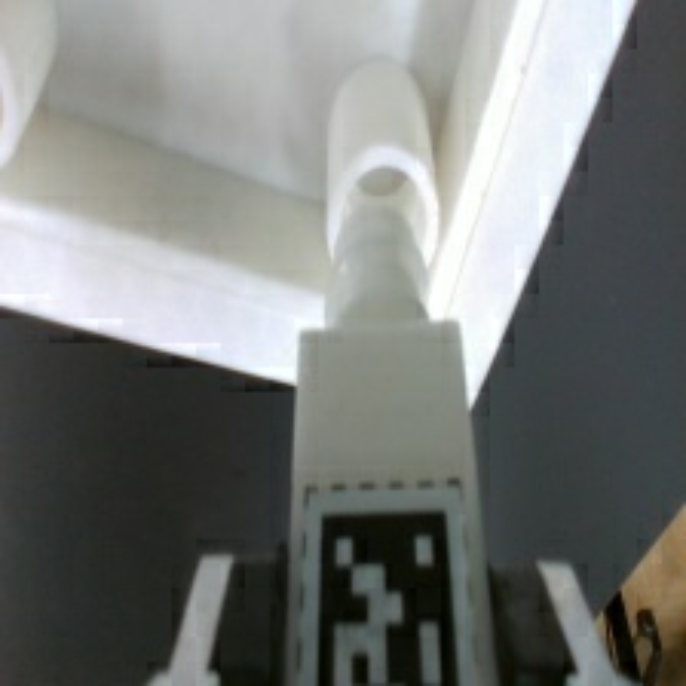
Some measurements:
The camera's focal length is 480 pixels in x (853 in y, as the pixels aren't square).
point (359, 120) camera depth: 13.6 cm.
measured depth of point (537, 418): 22.4 cm.
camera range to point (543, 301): 19.4 cm.
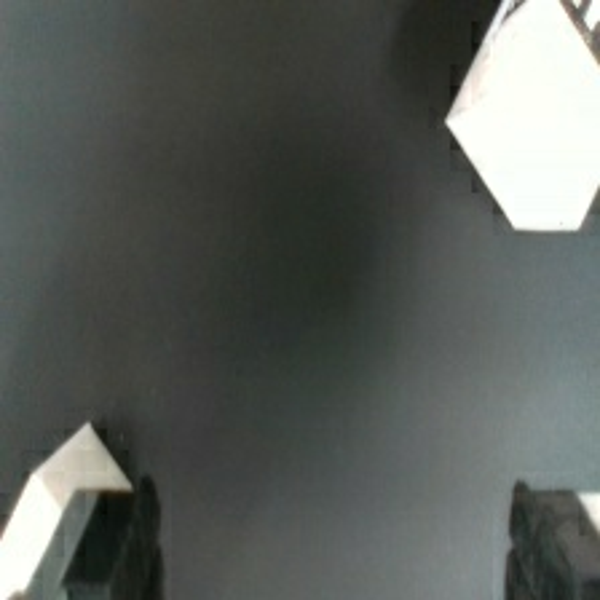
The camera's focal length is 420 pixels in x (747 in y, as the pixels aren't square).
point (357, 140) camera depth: 13.8 cm.
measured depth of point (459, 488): 14.7 cm.
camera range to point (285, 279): 13.8 cm.
